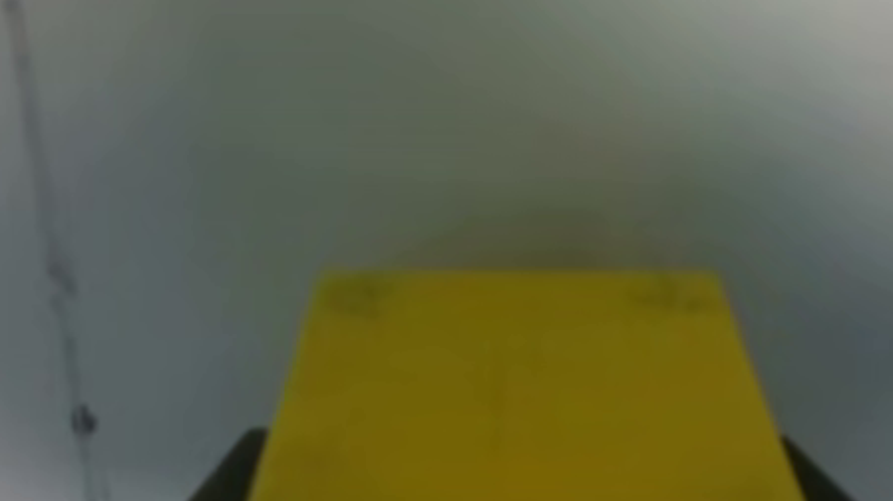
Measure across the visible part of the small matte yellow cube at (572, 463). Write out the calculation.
Actual span ≈ 4.5 cm
Edge pixels: (259, 463), (788, 463)
Span in pixels = 788 - 259 = 529 px
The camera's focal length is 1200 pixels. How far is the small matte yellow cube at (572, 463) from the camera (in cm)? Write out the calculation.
Depth = focal length * actual span / span in pixels = 1200 * 4.5 / 529 = 10.2 cm
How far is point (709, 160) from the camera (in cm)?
14.4
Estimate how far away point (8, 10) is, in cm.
14.2
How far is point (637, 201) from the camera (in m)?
0.15
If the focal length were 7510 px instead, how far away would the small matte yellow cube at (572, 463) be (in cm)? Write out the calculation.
Depth = focal length * actual span / span in pixels = 7510 * 4.5 / 529 = 63.9 cm
